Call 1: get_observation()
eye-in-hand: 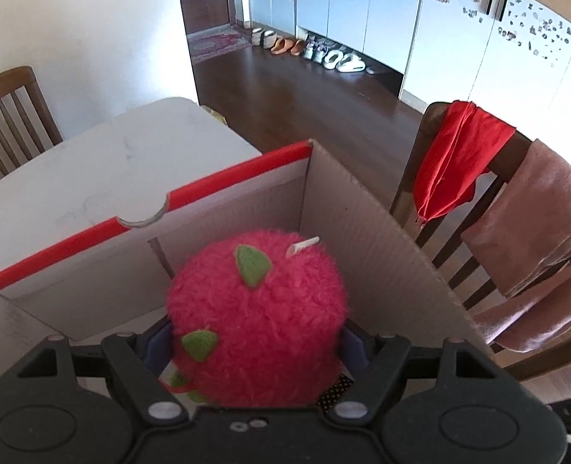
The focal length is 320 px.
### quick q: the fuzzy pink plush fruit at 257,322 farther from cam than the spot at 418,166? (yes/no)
no

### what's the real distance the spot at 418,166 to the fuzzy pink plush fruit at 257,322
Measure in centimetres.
The distance is about 38.8 centimetres.

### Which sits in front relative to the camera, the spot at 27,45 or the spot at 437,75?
The spot at 27,45 is closest.

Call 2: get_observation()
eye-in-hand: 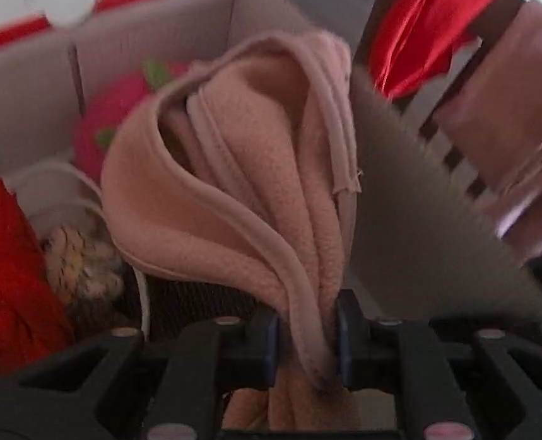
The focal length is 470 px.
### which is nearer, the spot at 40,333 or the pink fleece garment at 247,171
The pink fleece garment at 247,171 is nearer the lens.

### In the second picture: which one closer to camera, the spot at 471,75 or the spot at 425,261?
Closer: the spot at 425,261

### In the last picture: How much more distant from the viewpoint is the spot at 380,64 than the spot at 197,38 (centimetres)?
Around 24.6 centimetres, I think.

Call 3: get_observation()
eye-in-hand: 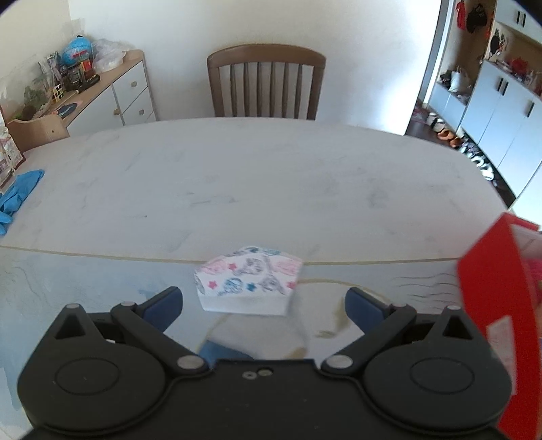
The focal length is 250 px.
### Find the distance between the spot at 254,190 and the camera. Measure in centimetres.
Estimated at 29.3 centimetres.

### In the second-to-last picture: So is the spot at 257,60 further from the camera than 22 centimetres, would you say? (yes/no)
no

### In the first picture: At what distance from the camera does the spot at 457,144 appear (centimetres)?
Its depth is about 35.4 centimetres.

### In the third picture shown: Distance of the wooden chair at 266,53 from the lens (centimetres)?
72.2 centimetres, roughly.

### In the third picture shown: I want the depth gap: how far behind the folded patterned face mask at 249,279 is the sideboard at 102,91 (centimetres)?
Approximately 32.7 centimetres.

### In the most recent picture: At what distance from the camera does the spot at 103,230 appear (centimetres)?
The camera is 25.2 centimetres from the spot at 103,230.

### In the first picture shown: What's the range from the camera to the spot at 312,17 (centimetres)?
The camera is 174.5 centimetres from the spot at 312,17.

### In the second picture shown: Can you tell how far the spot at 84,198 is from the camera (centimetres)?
I'd estimate 21.9 centimetres.

